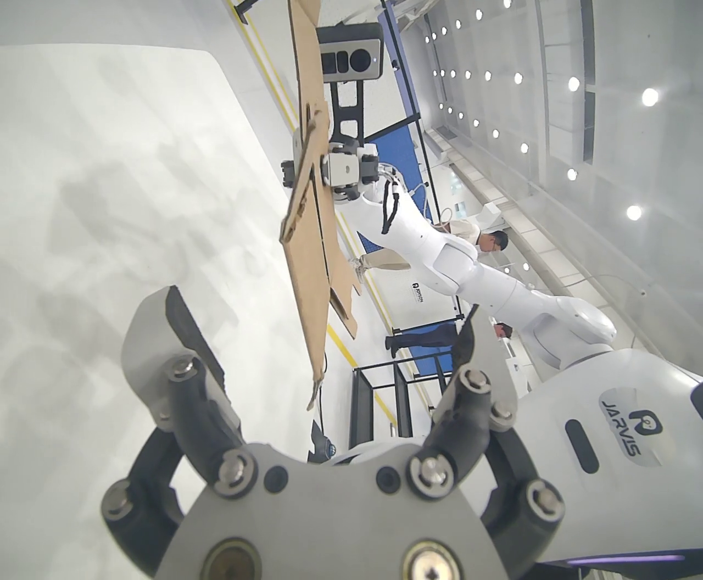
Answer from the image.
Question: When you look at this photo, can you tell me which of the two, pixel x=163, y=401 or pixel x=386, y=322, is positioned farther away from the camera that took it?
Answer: Pixel x=386, y=322.

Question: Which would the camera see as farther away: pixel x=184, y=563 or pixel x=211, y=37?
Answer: Pixel x=211, y=37.

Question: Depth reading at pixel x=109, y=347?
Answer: About 21.0 cm.

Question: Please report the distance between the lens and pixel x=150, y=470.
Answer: About 6.8 cm.

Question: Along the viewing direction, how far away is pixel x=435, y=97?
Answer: About 574.8 cm.

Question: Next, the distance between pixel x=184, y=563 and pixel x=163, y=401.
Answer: About 3.9 cm.

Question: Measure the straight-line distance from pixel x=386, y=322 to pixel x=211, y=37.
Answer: About 352.1 cm.

